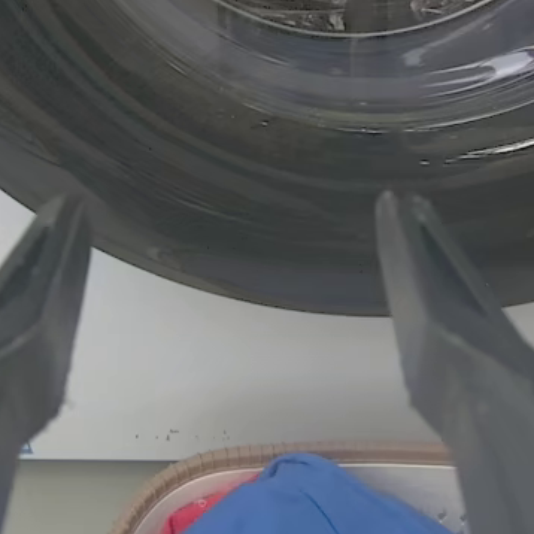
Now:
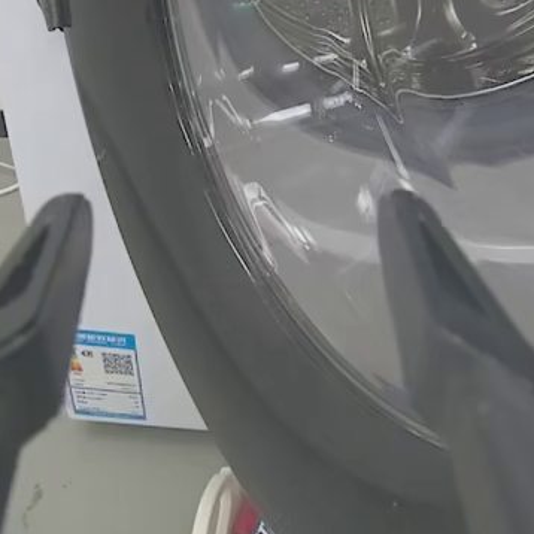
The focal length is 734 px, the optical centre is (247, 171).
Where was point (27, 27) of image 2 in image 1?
out of view
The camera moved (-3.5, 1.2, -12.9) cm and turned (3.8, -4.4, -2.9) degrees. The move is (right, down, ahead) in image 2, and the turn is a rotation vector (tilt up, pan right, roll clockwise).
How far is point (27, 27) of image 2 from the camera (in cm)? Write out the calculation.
Same point in image 1: out of view, so can't triangulate
Depth ≈ 46.4 cm
